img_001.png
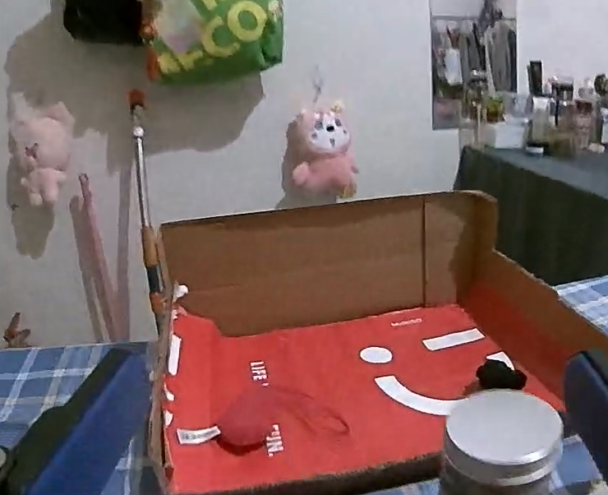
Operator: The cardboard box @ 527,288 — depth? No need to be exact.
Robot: Roughly 472 mm.
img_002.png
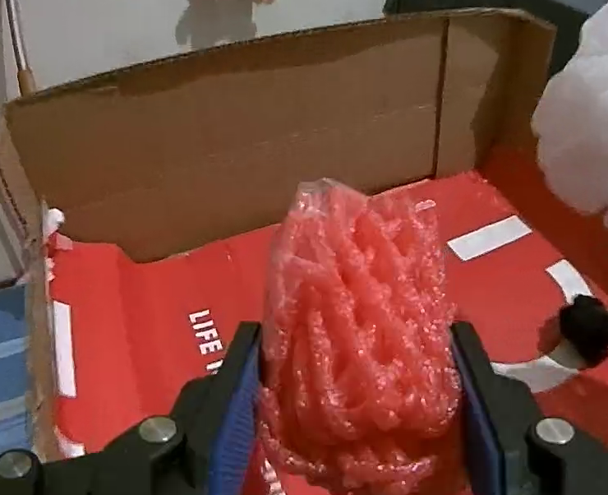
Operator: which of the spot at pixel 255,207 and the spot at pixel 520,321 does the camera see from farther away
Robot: The spot at pixel 255,207.
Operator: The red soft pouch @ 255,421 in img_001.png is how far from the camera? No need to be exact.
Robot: Roughly 383 mm.
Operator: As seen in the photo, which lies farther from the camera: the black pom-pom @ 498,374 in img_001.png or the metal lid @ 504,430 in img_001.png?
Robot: The black pom-pom.
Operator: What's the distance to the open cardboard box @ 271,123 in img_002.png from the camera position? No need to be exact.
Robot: Roughly 307 mm.
